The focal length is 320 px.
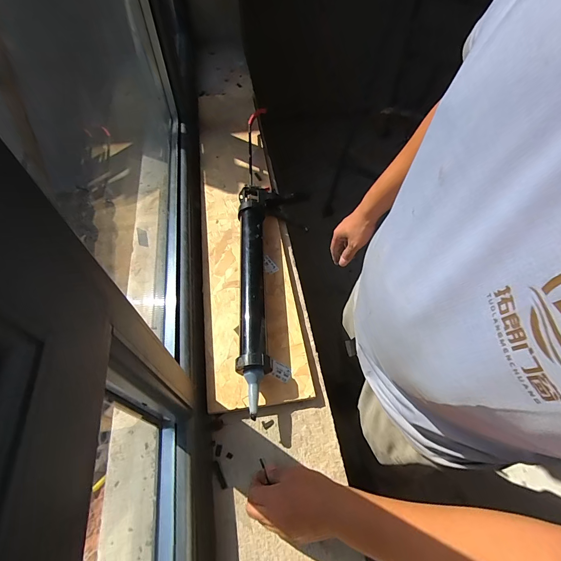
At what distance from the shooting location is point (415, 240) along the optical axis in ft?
0.913

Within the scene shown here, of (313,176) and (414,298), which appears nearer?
(414,298)

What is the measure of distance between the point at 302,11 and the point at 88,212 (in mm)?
1138

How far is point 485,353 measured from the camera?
0.214m

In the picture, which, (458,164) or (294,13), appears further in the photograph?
(294,13)

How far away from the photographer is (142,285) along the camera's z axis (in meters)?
0.681

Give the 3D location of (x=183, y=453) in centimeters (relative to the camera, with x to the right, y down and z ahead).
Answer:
(-14.4, 25.4, 46.4)

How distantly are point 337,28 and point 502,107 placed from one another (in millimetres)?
1469

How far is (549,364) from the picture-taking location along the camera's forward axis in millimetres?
173

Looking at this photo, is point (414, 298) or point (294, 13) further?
point (294, 13)

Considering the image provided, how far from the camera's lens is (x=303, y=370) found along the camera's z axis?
1.909 ft

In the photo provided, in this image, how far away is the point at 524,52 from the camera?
0.182 metres

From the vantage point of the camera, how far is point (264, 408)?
55.9 cm

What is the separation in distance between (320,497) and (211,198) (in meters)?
0.680

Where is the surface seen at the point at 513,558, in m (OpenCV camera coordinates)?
(0.194, 0.232, 0.271)

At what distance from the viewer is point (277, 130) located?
161.7 cm

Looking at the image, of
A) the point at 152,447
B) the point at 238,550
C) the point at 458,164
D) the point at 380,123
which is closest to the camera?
the point at 458,164

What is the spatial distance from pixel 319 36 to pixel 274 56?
20.3cm

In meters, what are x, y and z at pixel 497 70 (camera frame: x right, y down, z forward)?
(0.135, -0.131, 0.198)

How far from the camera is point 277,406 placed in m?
0.565

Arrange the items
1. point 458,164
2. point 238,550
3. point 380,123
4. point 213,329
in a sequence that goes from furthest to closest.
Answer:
point 380,123 → point 213,329 → point 238,550 → point 458,164

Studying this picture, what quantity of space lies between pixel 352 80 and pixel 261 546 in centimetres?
181.1

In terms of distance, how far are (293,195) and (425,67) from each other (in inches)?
54.59
